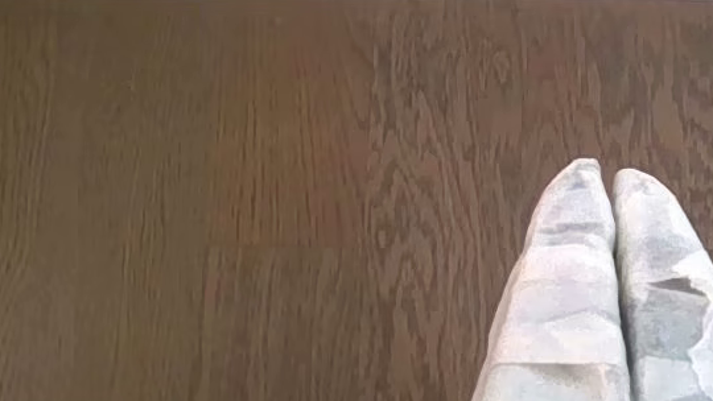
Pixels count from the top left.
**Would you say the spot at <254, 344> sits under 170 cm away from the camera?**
Yes.

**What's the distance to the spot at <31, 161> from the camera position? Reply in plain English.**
The distance between the lens and the spot at <31, 161> is 76.6 cm.

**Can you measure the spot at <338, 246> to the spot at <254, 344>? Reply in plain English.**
A string stretched from the spot at <338, 246> to the spot at <254, 344> would measure 10.2 cm.

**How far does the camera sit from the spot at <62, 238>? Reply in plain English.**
The image puts the spot at <62, 238> at a depth of 74.5 cm.

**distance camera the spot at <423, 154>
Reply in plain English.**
The depth of the spot at <423, 154> is 71.2 cm.

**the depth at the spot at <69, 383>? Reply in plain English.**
In this image, the depth of the spot at <69, 383> is roughly 71.6 cm.

